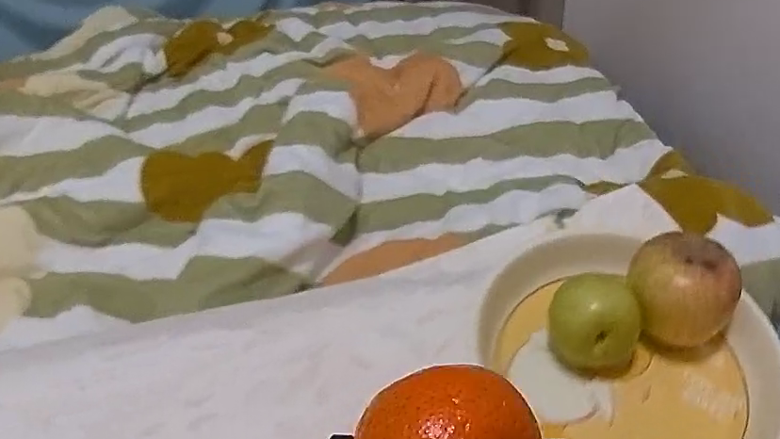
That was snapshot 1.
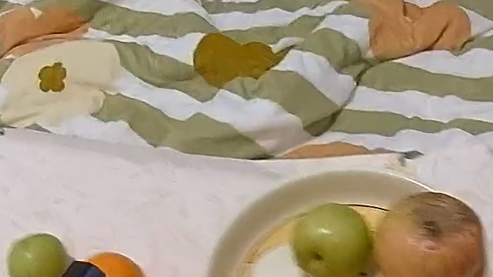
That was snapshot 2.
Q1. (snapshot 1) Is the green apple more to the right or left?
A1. right

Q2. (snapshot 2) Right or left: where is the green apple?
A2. right

